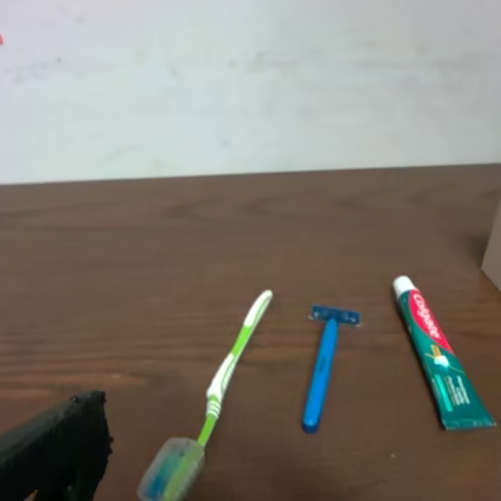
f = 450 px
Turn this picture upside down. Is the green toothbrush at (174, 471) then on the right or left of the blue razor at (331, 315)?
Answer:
right
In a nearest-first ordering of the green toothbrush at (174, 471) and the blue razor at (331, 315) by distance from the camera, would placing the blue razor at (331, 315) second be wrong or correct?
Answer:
correct
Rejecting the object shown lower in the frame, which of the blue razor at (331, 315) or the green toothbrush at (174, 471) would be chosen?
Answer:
the blue razor
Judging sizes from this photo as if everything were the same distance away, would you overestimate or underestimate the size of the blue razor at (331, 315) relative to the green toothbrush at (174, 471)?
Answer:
underestimate
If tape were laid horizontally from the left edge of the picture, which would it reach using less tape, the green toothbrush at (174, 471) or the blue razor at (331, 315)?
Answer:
the green toothbrush
